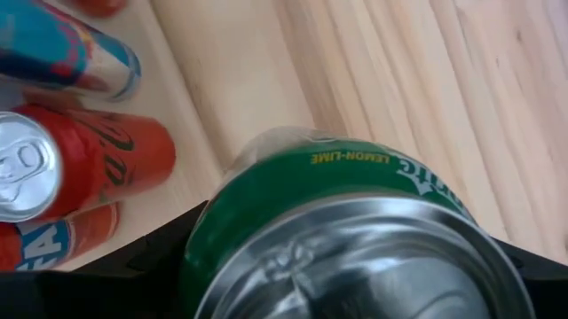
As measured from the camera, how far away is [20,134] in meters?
0.141

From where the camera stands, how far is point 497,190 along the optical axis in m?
0.282

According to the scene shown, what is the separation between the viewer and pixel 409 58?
0.925ft

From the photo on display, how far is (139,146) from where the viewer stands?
198mm

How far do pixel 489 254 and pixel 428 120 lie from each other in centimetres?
25.1

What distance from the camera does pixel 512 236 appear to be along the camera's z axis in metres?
0.284

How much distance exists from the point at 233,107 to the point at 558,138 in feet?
1.047

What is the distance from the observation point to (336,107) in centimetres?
29.1

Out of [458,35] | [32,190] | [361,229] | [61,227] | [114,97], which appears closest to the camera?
[361,229]

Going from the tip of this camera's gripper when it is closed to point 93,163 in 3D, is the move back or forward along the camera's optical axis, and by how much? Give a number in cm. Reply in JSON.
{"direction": "forward", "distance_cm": 4.5}

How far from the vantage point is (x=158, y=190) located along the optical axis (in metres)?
0.265

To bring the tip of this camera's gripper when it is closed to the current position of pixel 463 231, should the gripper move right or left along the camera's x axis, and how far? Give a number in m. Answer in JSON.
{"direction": "right", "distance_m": 0.027}

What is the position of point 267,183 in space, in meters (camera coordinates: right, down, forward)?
(-0.003, 0.005, 0.066)

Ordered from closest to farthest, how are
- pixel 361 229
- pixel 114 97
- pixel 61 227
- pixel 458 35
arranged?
pixel 361 229 → pixel 61 227 → pixel 114 97 → pixel 458 35

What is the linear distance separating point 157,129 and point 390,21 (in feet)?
0.792

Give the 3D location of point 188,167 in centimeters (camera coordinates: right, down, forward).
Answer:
(-8.5, 0.6, 26.2)

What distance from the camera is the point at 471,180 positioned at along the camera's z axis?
284 mm

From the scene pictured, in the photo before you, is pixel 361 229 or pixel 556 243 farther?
pixel 556 243

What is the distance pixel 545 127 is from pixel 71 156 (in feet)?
1.261

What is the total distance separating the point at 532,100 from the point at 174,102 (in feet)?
1.111

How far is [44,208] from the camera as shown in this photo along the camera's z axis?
0.142 meters

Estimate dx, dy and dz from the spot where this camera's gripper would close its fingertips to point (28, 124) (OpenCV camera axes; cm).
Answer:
(-13.5, -3.6, 3.1)

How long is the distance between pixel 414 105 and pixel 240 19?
7.70 inches

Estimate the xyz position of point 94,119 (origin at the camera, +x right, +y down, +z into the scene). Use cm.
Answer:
(-11.1, -2.5, 16.9)

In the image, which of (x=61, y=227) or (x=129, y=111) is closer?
(x=61, y=227)

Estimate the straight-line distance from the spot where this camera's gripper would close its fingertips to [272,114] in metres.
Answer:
0.200

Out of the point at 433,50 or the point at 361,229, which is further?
the point at 433,50
